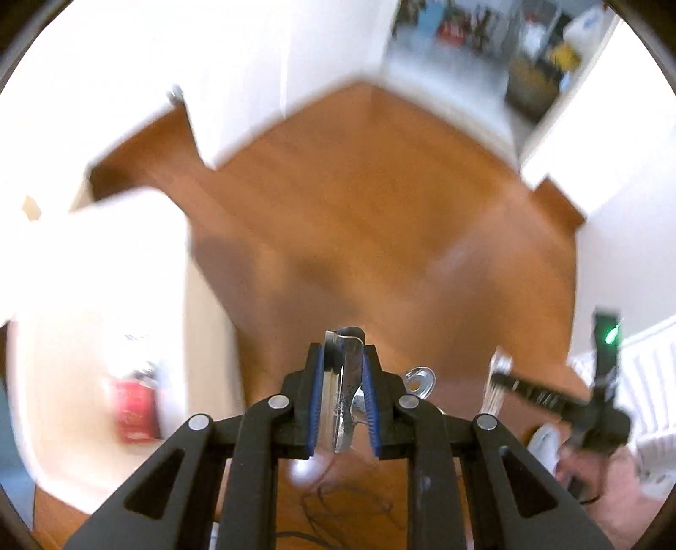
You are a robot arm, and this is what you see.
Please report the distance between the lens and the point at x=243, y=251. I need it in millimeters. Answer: Approximately 465mm
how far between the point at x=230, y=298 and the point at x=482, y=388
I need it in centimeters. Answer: Approximately 51.0cm
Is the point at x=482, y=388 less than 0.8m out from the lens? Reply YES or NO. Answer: YES
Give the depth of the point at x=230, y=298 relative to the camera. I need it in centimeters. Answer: Approximately 42.5cm
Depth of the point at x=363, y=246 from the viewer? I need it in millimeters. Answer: Approximately 513mm
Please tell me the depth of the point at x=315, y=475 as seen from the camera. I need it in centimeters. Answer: Approximately 33.1cm
